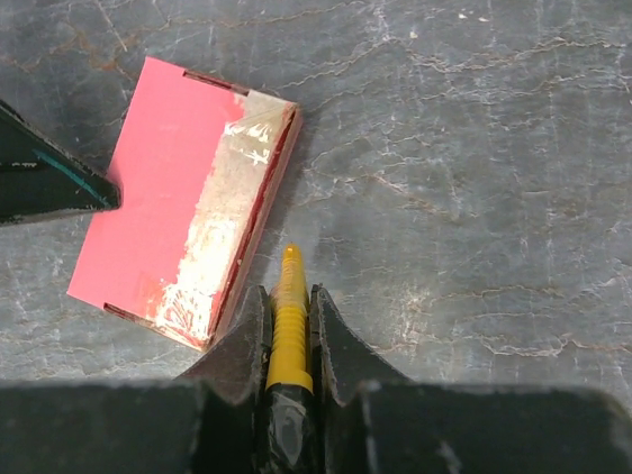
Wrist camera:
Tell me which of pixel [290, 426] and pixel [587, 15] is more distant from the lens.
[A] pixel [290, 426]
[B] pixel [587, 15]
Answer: B
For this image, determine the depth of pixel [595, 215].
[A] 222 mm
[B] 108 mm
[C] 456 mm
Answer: A
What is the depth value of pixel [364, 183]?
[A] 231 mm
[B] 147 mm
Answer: A
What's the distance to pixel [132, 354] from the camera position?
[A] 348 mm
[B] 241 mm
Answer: B
